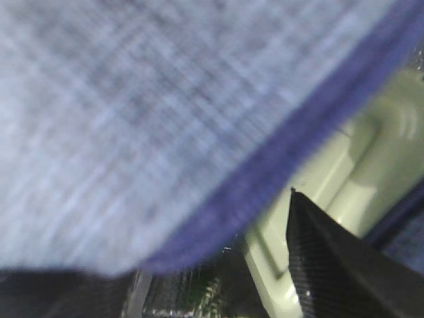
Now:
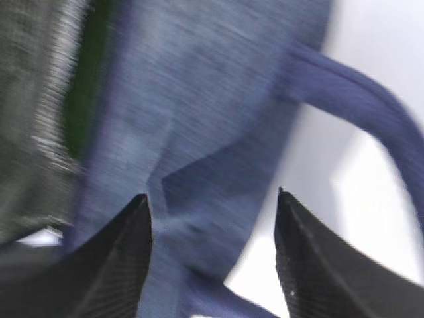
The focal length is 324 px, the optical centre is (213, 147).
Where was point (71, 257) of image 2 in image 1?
on the gripper
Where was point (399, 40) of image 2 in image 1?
out of view
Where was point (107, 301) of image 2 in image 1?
on the gripper
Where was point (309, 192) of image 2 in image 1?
out of view
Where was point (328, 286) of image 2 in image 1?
on the gripper
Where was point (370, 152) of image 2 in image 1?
out of view
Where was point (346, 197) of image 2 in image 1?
out of view
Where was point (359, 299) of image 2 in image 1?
on the gripper
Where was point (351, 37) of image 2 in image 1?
out of view
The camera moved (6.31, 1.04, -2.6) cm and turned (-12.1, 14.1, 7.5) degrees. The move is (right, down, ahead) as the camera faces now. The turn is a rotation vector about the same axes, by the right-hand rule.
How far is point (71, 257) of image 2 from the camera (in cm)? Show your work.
In image 1: it moves with the camera, so can't triangulate
Estimated depth ≈ 8.0 cm
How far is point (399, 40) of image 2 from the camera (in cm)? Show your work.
In image 1: out of view, so can't triangulate
Estimated depth ≈ 14.4 cm
